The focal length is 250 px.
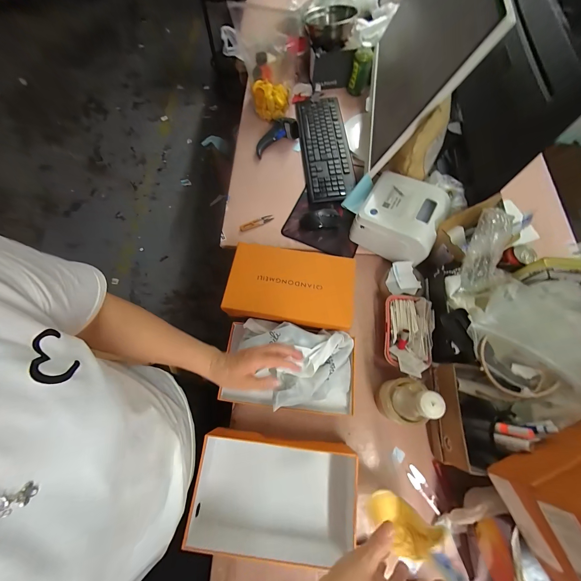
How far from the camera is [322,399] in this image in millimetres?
542

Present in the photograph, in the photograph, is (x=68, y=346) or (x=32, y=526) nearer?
(x=32, y=526)

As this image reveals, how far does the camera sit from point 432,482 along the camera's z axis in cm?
51.4

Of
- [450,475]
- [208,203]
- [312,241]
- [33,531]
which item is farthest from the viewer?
[208,203]

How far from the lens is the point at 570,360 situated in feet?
1.399

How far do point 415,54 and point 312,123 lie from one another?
0.412 m

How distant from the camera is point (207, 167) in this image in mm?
1606

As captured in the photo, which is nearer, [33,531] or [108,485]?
[33,531]

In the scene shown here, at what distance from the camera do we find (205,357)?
0.399 meters

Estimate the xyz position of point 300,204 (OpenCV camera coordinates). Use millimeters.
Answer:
(31, -257, 749)

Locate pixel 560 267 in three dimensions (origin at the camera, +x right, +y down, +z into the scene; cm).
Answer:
(54.9, -4.6, 51.1)

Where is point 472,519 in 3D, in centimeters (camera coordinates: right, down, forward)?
(31.1, 39.0, 42.9)

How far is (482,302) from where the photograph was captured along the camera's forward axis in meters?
0.522

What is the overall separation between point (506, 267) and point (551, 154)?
1083mm

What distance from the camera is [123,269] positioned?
141.5 centimetres

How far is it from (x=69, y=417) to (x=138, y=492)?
5.54 inches

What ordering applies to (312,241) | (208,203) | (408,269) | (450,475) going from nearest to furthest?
(450,475) < (408,269) < (312,241) < (208,203)

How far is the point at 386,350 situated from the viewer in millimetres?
563

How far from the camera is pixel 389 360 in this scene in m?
0.551

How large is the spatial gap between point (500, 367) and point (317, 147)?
2.475ft

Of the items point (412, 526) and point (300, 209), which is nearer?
point (412, 526)

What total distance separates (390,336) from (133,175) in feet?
5.905

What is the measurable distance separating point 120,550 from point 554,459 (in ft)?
1.803
